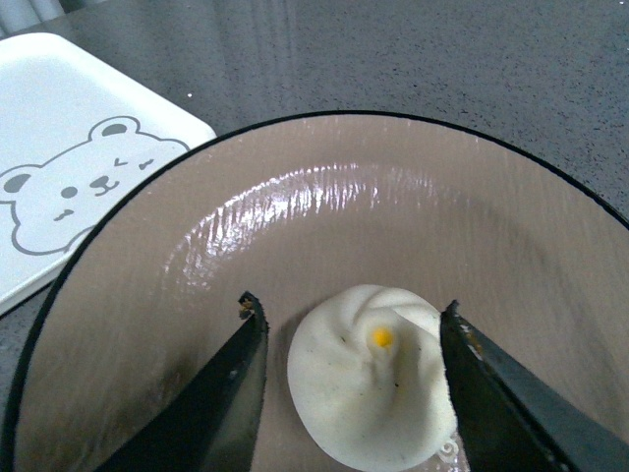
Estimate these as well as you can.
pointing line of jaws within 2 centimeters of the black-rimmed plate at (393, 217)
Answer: no
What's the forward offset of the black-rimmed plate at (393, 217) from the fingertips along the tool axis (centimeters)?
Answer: Still 8.8 centimeters.
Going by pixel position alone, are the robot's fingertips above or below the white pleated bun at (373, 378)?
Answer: The robot's fingertips appear above the white pleated bun at (373, 378) in the image.
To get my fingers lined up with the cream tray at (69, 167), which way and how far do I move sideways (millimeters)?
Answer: 172 millimeters to the left, more or less.
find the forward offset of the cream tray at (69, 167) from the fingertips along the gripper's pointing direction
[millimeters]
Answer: Roughly 172 millimeters ahead of the tips.
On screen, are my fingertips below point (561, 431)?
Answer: No.
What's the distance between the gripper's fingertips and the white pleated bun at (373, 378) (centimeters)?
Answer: That's about 2.0 centimeters.
